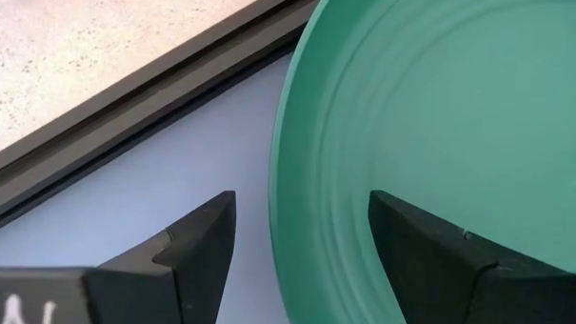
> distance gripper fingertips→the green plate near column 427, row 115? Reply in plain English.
From the fingertips, the distance to the green plate comes to 6.5 cm.
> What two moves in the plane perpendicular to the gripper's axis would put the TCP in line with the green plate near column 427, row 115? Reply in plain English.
The in-plane displacement from the gripper axis to the green plate near column 427, row 115 amounts to 5.2 cm right and 2.8 cm up.
